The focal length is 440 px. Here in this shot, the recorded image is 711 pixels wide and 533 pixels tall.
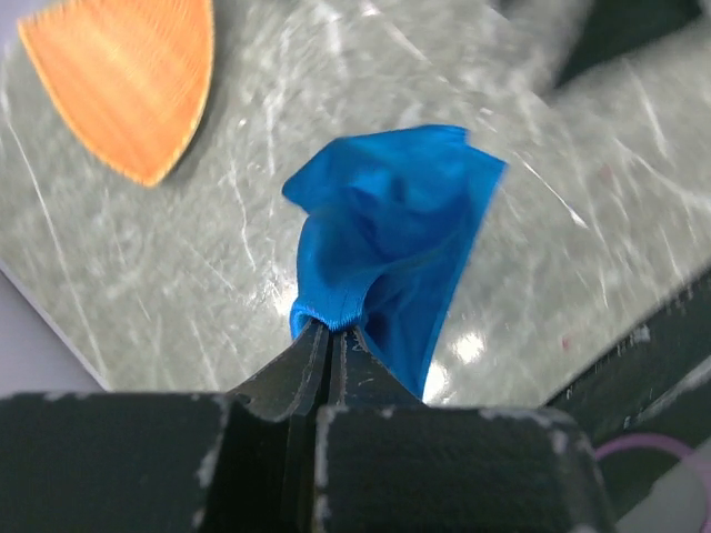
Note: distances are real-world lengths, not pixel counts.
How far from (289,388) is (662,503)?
1.669 ft

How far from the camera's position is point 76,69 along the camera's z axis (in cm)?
47.3

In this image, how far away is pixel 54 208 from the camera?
0.504 m

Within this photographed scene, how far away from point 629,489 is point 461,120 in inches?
15.89

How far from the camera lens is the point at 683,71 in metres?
0.411

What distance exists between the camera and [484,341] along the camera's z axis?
44.5cm

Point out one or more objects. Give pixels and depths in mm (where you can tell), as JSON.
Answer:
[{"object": "orange dish", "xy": [133, 78], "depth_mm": 475}, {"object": "napkin", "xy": [389, 222]}, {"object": "hem", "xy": [329, 320], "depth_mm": 130}]

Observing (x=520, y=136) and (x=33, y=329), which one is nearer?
(x=520, y=136)

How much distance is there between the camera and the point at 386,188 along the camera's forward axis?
0.428m

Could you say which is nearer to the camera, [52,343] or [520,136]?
[520,136]

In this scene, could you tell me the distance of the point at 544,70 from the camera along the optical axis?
0.427 meters

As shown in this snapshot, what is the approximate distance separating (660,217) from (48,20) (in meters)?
0.659

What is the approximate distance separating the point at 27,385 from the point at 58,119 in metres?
0.303

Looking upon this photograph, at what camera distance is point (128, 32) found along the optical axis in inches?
18.41

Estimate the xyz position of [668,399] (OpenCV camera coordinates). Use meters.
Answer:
(0.305, 0.126, 0.418)

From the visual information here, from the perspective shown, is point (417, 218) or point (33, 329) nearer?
point (417, 218)

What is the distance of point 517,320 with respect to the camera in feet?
1.442

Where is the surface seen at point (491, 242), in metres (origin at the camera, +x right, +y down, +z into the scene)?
(0.139, -0.027, 0.440)
